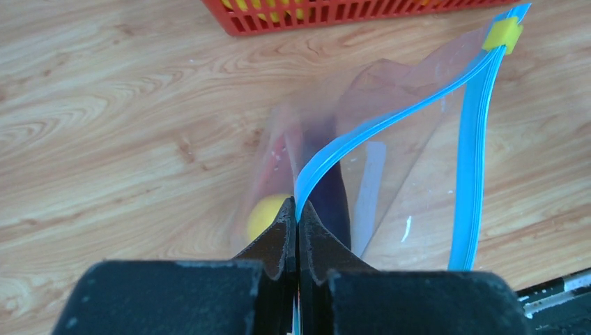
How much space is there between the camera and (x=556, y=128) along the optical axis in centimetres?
37.6

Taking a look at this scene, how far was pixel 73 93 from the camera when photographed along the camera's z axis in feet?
1.252

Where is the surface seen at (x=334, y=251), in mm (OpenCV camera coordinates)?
(9, 23, 86)

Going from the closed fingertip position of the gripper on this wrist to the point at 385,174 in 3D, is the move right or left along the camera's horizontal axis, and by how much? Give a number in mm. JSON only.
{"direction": "right", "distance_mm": 106}

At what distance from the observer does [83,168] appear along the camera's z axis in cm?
37.4

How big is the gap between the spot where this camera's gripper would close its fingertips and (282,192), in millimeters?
223

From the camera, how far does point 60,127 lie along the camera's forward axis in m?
0.378

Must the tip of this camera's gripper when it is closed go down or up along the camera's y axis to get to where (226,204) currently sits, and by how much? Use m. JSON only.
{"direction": "down", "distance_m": 0.024}

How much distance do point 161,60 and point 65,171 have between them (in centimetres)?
18.5

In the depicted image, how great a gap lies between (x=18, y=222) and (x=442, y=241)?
52.3cm

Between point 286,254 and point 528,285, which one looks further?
point 528,285

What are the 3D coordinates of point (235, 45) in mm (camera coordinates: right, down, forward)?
(-84, -161, 386)

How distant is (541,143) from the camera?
375 mm

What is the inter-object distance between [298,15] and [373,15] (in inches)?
3.71

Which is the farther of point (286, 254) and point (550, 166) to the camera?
point (550, 166)

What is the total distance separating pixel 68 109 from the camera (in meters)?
0.380

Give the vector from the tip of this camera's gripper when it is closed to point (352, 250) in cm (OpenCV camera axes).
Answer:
(6.4, 8.0, 21.8)

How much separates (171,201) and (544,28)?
52.6 centimetres

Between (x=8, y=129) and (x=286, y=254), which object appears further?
(x=8, y=129)

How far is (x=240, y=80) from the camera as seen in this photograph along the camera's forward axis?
38.2 cm

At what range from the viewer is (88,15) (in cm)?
39.0

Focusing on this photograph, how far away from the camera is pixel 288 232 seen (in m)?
0.102

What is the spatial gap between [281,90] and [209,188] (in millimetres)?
152

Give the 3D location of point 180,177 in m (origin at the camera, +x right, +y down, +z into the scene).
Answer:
(-0.150, 0.009, 0.373)

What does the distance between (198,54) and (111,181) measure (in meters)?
0.194
